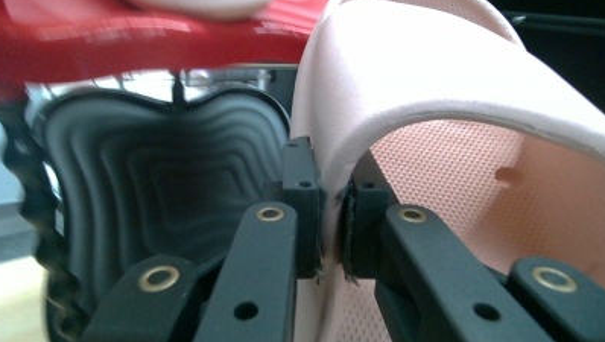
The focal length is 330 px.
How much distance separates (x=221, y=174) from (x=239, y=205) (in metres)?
0.043

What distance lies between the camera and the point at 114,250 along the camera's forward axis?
0.273 m

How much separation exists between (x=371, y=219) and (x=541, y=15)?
1232 millimetres

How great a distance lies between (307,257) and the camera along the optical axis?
0.289ft

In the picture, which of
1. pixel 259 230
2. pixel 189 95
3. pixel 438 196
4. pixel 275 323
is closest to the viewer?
pixel 275 323

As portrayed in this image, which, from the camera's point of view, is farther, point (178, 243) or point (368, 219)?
point (178, 243)

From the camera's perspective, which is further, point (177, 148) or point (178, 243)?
point (177, 148)

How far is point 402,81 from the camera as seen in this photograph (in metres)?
0.091

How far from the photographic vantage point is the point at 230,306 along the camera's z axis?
5.2cm

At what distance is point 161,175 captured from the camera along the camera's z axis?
0.332 m

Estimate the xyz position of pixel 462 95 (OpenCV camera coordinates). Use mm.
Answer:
(41, -19, 84)

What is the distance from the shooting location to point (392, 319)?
7.2 cm

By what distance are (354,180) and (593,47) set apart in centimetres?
119.2

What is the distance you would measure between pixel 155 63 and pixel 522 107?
5.88 inches

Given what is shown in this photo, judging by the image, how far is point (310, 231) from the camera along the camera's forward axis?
0.086 m

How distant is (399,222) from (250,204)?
290 mm

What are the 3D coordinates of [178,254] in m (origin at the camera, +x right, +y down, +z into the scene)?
(-0.110, 0.074, 0.290)

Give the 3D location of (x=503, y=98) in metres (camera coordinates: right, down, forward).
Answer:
(0.051, -0.018, 0.083)

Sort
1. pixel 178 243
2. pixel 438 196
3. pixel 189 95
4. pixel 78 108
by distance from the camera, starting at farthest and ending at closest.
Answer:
pixel 189 95, pixel 78 108, pixel 178 243, pixel 438 196

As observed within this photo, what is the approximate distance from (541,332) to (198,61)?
0.169 m

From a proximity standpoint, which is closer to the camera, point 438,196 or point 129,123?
point 438,196

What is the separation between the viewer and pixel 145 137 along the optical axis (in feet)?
1.141

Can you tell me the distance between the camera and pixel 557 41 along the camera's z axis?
96.4 centimetres
